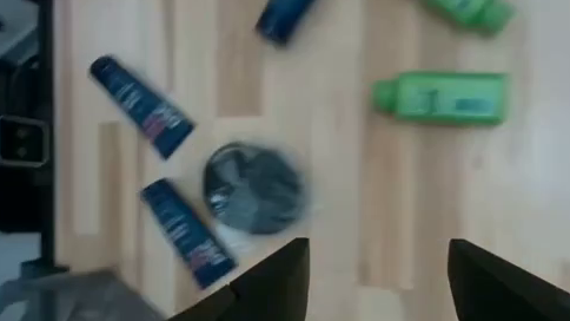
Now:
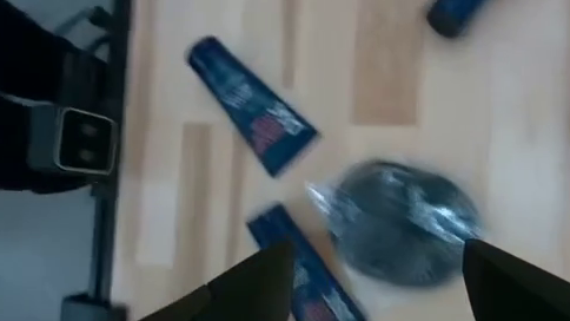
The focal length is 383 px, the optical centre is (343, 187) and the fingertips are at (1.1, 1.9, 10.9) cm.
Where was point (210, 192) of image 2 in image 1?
[121, 175]
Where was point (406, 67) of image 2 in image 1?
[253, 72]
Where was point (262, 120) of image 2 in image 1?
[151, 118]
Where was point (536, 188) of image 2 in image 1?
[343, 157]
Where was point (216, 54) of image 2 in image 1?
[112, 69]
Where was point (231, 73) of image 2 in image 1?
[124, 83]
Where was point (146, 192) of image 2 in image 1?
[76, 179]
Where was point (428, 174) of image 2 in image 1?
[269, 151]
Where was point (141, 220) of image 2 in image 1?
[74, 200]
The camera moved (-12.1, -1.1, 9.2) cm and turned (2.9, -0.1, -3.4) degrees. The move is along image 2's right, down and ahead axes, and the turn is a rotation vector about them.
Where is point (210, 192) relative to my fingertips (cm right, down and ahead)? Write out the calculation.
In image 1: (121, 175)
Lens distortion: small
With the camera's turn undone = (121, 175) rotated by (-2.9, 0.1, 3.4) degrees = (123, 181)
Shift in x = 123 − 210 = -87 px
Pixels from centre = 123 − 343 = -220 px
Depth = (focal length × move right − pixels from centre × move ahead) ÷ shift = (383 × (-12.1) − (-220) × 9.2) ÷ (-87) = (-4634.3 − (-2024)) ÷ (-87) = -2610.3 ÷ (-87) = 30.0 cm
Right of the camera = (x − centre x) × depth ÷ focal length = (210 − 343) × 30.0 ÷ 383 = -10.4 cm
Down from the camera = (y − centre y) × depth ÷ focal length = (192 − 187) × 30.0 ÷ 383 = 0.4 cm
Offset = (right, down, depth) − fingertips = (-10.4, 0.4, 30.0) − (1.1, 1.9, 10.9) = (-11.5, -1.5, 19.1) cm
Between the fingers? no
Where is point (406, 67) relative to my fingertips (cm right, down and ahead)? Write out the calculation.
In image 1: (253, 72)
Lens distortion: small
With the camera's turn undone = (253, 72) rotated by (-2.9, 0.1, 3.4) degrees = (261, 88)
Shift in x = 261 − 406 = -145 px
Pixels from centre = 261 − 343 = -82 px
Depth = (focal length × move right − pixels from centre × move ahead) ÷ shift = (383 × (-12.1) − (-82) × 9.2) ÷ (-145) = (-4634.3 − (-754.4)) ÷ (-145) = -3879.9 ÷ (-145) = 26.8 cm
Right of the camera = (x − centre x) × depth ÷ focal length = (406 − 343) × 26.8 ÷ 383 = 4.4 cm
Down from the camera = (y − centre y) × depth ÷ focal length = (67 − 187) × 26.8 ÷ 383 = -8.4 cm
Offset = (right, down, depth) − fingertips = (4.4, -8.4, 26.8) − (1.1, 1.9, 10.9) = (3.3, -10.3, 15.9) cm
Between the fingers? no
